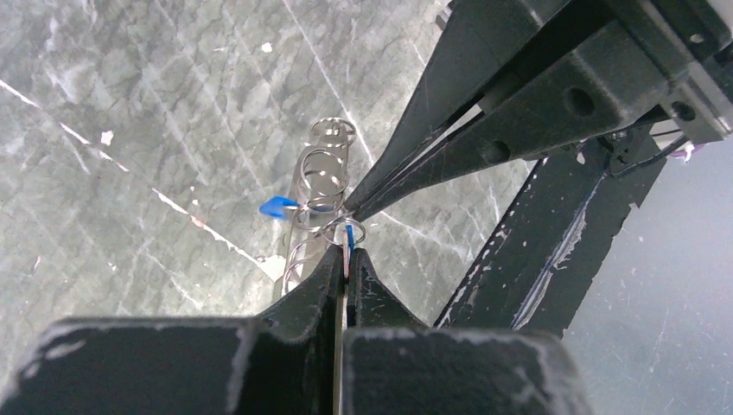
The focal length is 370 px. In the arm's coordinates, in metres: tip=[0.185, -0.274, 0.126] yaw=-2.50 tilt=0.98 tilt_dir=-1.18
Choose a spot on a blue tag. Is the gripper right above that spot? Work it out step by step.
Blue tag: at (270, 211)
Where the gripper would land: (298, 241)
Error right in the picture ≈ -0.019 m
Error up in the picture ≈ 0.021 m
Picture right, in the arm's axes = (cos(yaw), sin(yaw)) = (cos(-2.50), sin(-2.50)) = (-0.801, -0.598)
Picture up, in the arm's axes = (-sin(yaw), cos(yaw)) = (0.598, -0.801)
Move = error right × picture right + error up × picture up = -0.019 × (-0.801, -0.598) + 0.021 × (0.598, -0.801) = (0.028, -0.005) m
Target = tip + move = (0.185, -0.274) + (0.028, -0.005) = (0.213, -0.279) m
Distance to move = √(0.028² + (-0.005)²) = 0.028 m
Lined up (within 0.02 m)? 0.028 ≥ 0.02, so no
